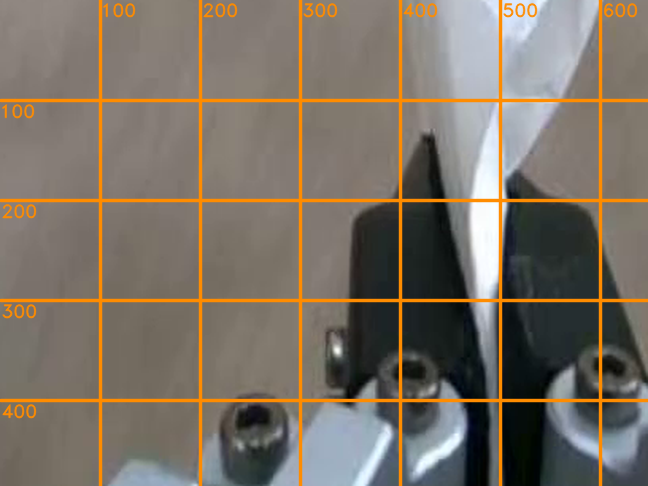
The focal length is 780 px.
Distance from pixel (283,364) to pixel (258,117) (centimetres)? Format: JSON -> {"answer_cm": 13.9}
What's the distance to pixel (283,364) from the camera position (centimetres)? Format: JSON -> {"answer_cm": 39.8}
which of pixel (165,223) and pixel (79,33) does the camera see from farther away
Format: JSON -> {"answer": "pixel (79,33)"}
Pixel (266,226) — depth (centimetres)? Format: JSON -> {"answer_cm": 44.2}
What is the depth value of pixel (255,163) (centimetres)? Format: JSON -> {"answer_cm": 46.6}
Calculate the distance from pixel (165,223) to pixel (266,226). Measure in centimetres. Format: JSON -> {"answer_cm": 5.5}
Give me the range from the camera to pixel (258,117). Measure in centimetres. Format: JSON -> {"answer_cm": 48.7}
